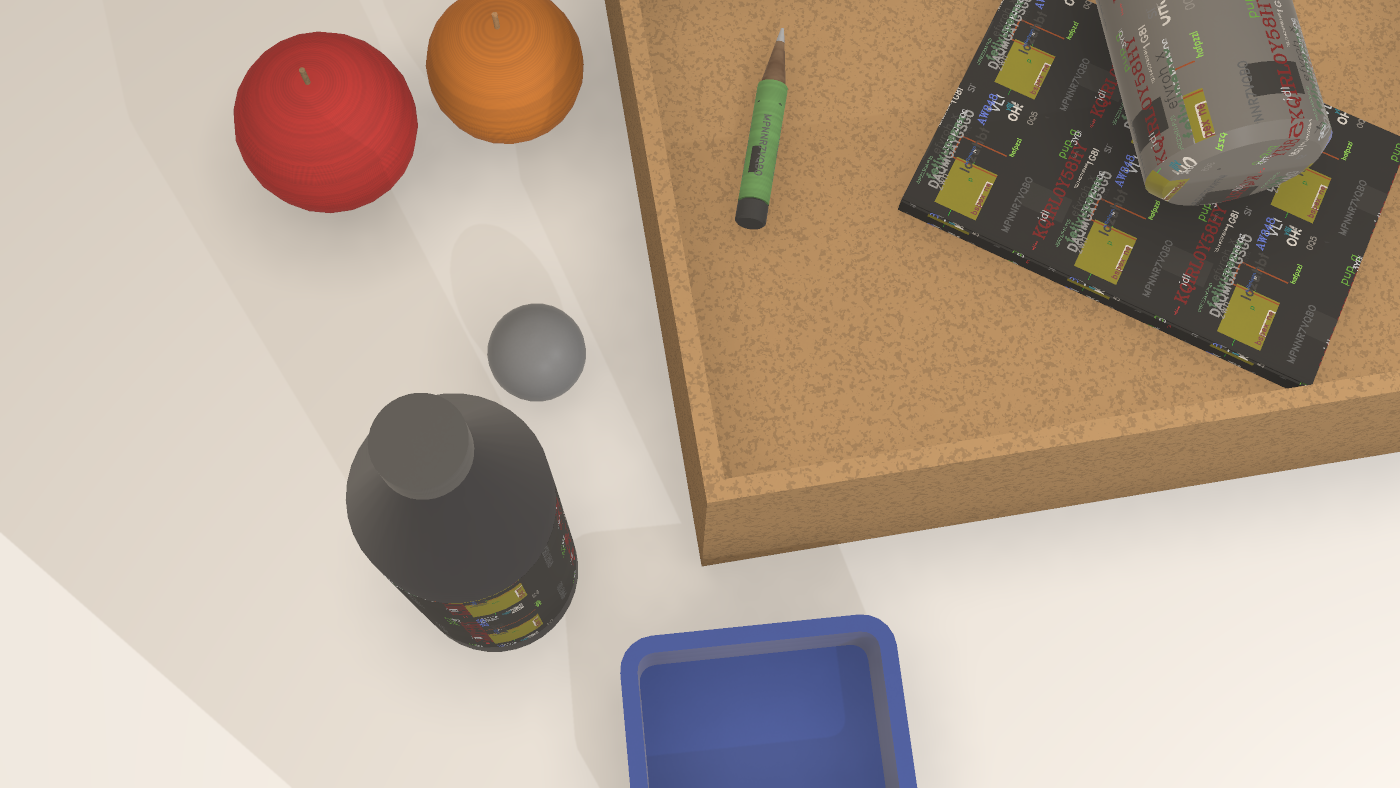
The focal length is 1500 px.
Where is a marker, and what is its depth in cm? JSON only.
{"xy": [763, 142], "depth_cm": 69.0}
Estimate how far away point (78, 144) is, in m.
0.704
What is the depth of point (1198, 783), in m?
0.625
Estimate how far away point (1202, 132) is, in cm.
62.2
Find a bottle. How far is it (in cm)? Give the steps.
Pixel: (464, 518)
Edge pixels: (397, 588), (540, 445)
Apparent span = √((540 − 397)² + (588 − 445)²) = 202 px
True span ≈ 6.7 cm
Distance = focal length × true span / apparent span = 1500 × 6.7 / 202 = 49.8 cm
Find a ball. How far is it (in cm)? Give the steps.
Pixel: (536, 352)
Edge pixels: (493, 331), (580, 374)
Apparent span = √((580 − 493)² + (374 − 331)²) = 97 px
True span ≈ 4.1 cm
Distance = focal length × true span / apparent span = 1500 × 4.1 / 97 = 63.4 cm
